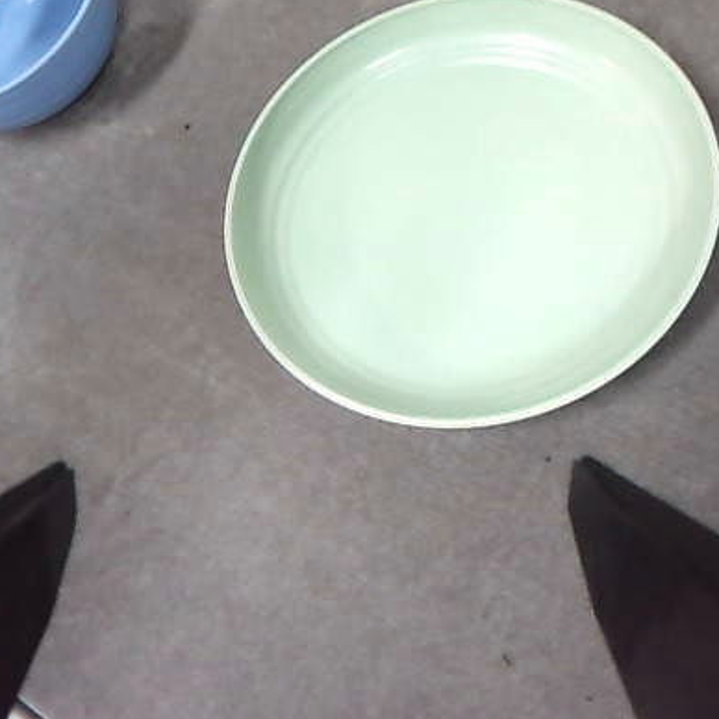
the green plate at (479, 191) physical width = 20 centimetres
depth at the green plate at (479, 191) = 36 centimetres
